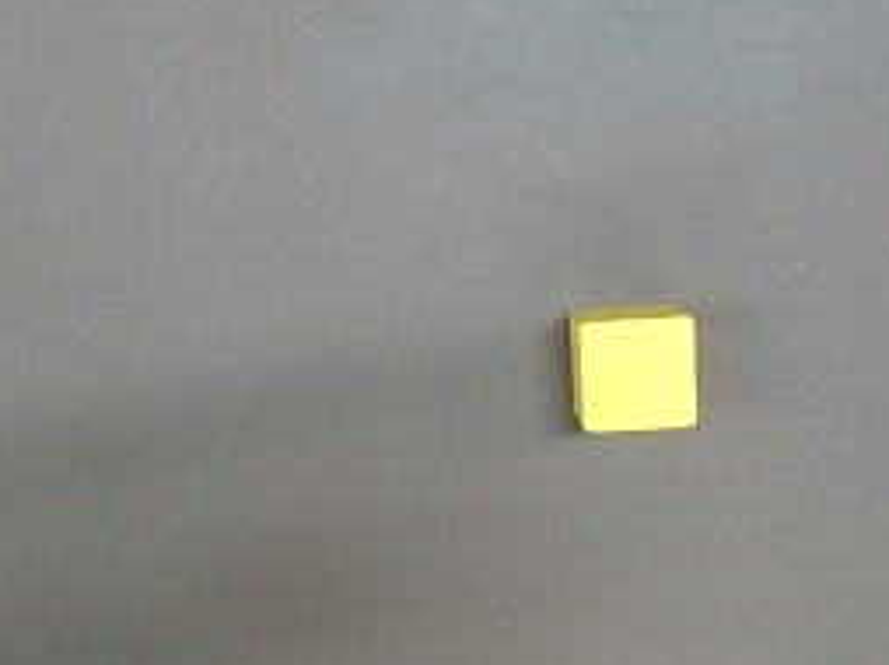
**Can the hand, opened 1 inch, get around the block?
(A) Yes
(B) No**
B

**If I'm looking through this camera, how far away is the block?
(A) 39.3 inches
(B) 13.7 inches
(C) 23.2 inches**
C

